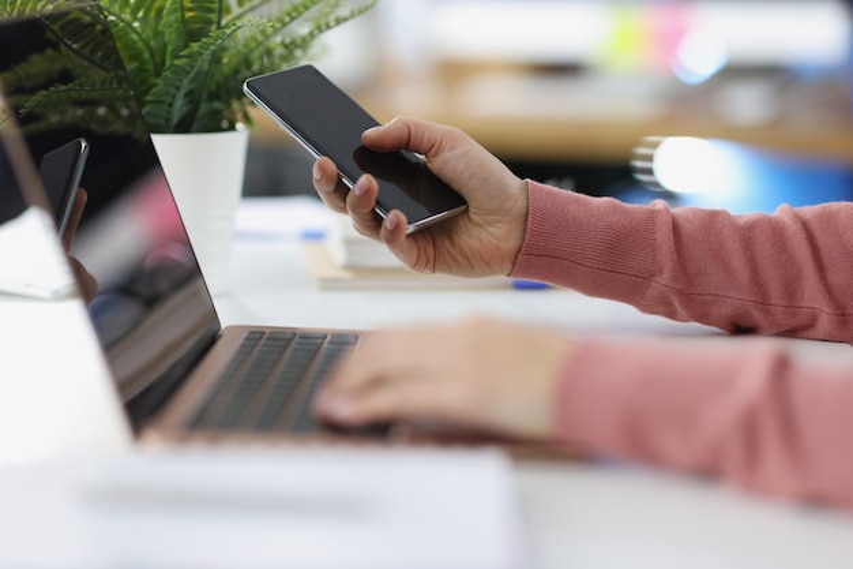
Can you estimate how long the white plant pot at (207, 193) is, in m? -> about 0.128 metres
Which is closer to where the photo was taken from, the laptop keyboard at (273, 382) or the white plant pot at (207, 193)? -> the laptop keyboard
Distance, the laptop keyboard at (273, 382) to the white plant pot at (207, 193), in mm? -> about 349 millimetres
